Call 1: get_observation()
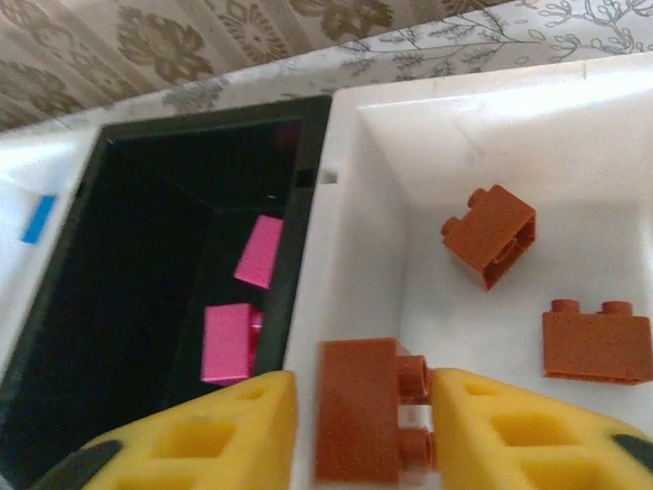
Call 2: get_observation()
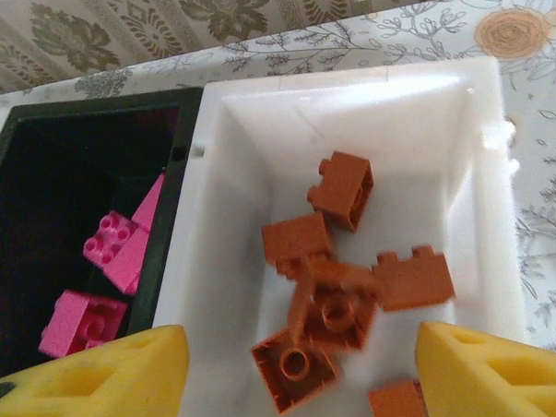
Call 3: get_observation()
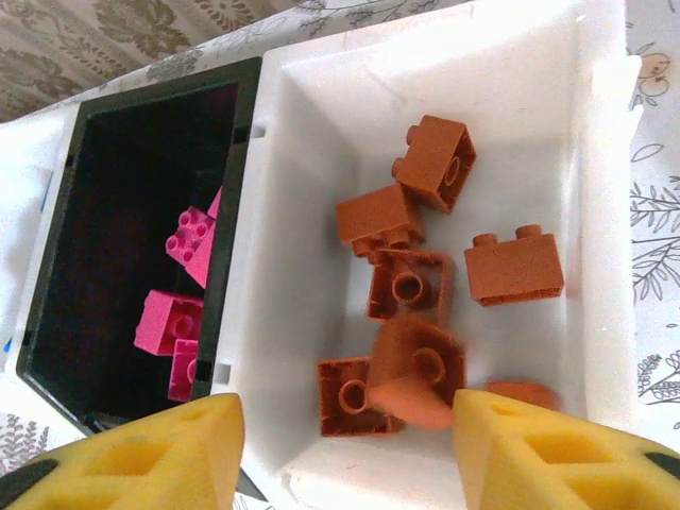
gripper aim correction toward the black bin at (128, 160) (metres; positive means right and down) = (-0.12, -0.02)
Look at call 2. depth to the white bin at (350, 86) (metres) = 0.14
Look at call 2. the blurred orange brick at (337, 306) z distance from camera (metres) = 0.15
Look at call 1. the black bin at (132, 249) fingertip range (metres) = 0.16
